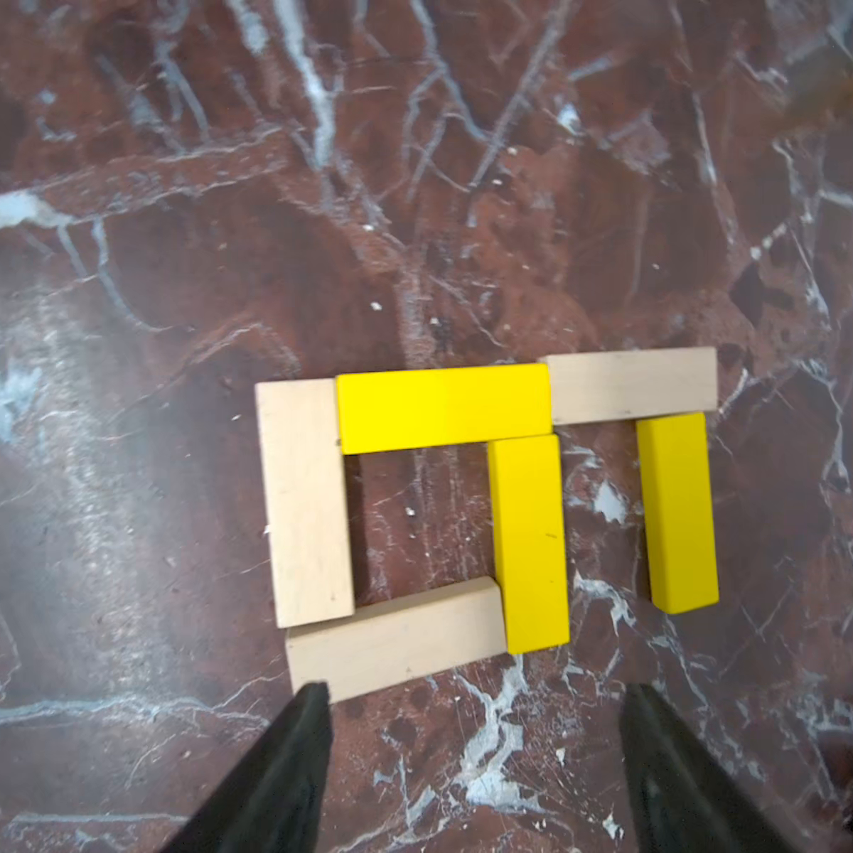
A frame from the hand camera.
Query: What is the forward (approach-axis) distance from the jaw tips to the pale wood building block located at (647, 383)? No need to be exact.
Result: 0.15 metres
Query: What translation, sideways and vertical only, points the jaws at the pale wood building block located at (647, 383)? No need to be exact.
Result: Right by 0.08 metres; up by 0.00 metres
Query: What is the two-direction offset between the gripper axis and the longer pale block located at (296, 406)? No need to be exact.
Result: Left by 0.07 metres; up by 0.01 metres
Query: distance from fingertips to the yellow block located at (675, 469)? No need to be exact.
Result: 0.17 metres
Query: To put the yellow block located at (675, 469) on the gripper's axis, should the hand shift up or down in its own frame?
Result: Down
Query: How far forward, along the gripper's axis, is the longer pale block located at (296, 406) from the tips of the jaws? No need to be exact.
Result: 0.11 metres
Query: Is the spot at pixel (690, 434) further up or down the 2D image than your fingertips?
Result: Up
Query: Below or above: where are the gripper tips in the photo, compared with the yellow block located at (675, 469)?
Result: Below
